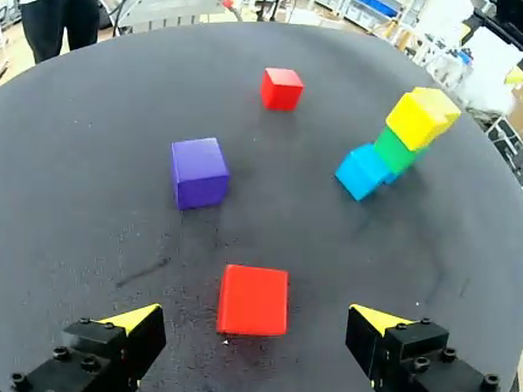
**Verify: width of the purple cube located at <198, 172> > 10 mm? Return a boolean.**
True

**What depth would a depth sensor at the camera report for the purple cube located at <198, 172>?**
132 mm.

